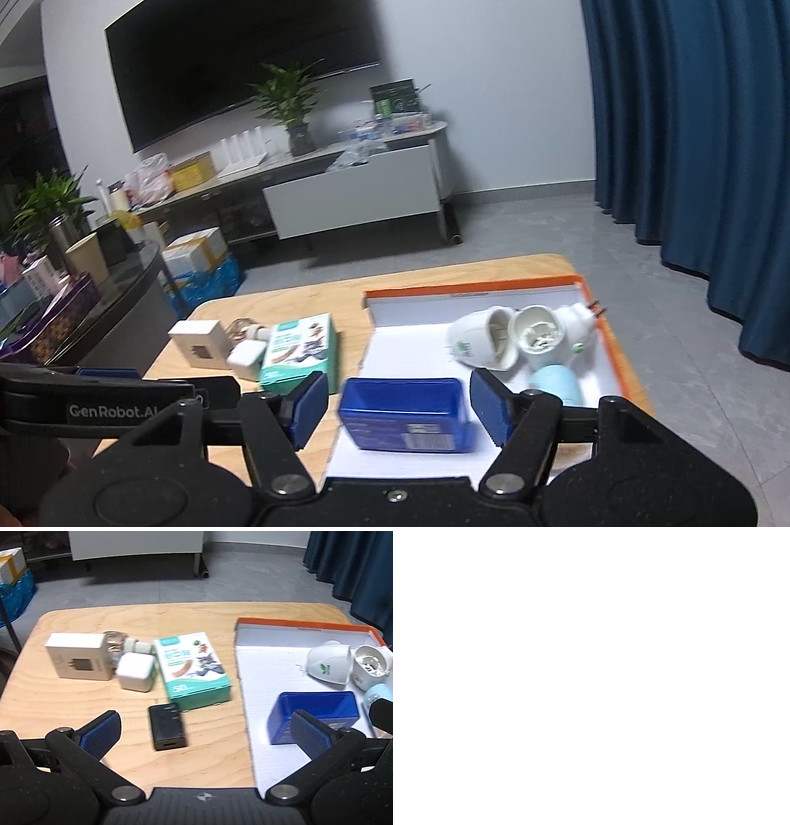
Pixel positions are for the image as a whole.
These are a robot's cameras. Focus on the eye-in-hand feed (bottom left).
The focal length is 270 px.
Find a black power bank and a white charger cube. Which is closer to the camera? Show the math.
Black power bank: pixel (168, 726), depth ≈ 25.6 cm
White charger cube: pixel (136, 672), depth ≈ 29.8 cm
Depths: 25.6 < 29.8
Closer to the camera: black power bank
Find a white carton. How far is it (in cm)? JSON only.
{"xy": [78, 659], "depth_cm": 29.2}
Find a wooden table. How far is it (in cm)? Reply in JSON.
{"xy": [39, 694], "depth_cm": 29.3}
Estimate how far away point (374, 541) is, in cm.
99.1
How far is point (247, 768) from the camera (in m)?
0.245
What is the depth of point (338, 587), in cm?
127.0
